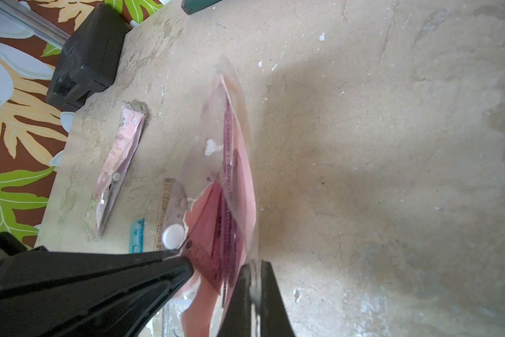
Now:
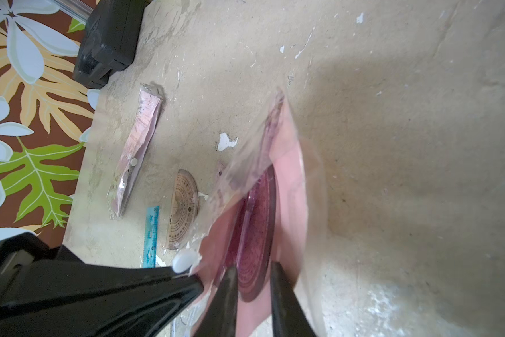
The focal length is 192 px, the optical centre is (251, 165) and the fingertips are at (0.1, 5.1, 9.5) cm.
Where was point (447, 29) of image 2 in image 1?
[386, 42]
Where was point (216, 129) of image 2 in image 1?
[203, 136]
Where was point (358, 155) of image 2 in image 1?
[330, 143]
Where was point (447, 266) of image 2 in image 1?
[409, 222]
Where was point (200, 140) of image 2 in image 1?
[187, 148]
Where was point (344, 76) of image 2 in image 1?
[313, 82]
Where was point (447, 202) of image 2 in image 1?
[403, 171]
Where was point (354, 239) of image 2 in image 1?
[334, 215]
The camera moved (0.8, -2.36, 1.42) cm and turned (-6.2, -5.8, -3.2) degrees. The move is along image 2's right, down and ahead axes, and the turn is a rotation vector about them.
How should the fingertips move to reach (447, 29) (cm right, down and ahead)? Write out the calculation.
Match in image 1: (386, 42)
Lens distortion: small, but non-square pixels can throw off triangulation
Depth by eye ≈ 12.5 cm
Right of the camera ≈ 12.8 cm
Down from the camera ≈ -8.3 cm
Offset = (right, down, depth) - fingertips = (12.8, -8.3, 12.5) - (0.1, 5.1, 9.5) = (12.7, -13.4, 3.0) cm
Between the fingers? no
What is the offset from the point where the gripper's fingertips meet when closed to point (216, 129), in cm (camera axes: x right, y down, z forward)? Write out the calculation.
Match in image 1: (203, 136)
Lens distortion: small
Corrected for the turn = (203, 136) rotated by (6.2, 5.8, 3.2) degrees = (225, 113)
Shift in y = 113 - 129 = -16 px
Pixels from centre = 113 - 165 = -52 px
Depth = (focal length · move down - pixels from centre · move ahead) / shift = (192 · (-2.36) - (-52) · 1.42) / (-16) = (-453.12 - (-73.84)) / (-16) = -379.28 / (-16) = 23.7 cm
Right of the camera ≈ -4.3 cm
Down from the camera ≈ -4.1 cm
Offset = (right, down, depth) - fingertips = (-4.3, -4.1, 23.7) - (0.1, 5.1, 9.5) = (-4.4, -9.2, 14.2) cm
Between the fingers? no
